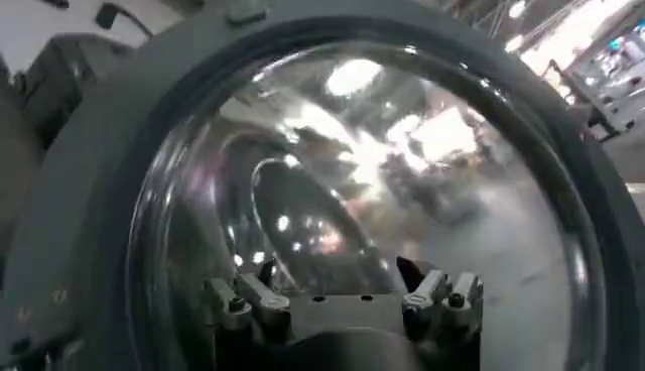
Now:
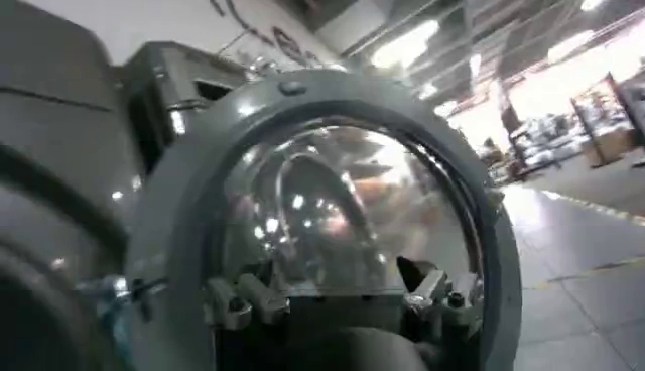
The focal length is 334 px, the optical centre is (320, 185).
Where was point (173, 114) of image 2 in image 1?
hidden
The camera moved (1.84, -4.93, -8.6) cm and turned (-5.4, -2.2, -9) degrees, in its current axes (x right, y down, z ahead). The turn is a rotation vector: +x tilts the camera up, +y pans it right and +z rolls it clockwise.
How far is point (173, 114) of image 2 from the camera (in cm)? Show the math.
In image 1: hidden, so can't triangulate
Estimated depth ≈ 53.6 cm
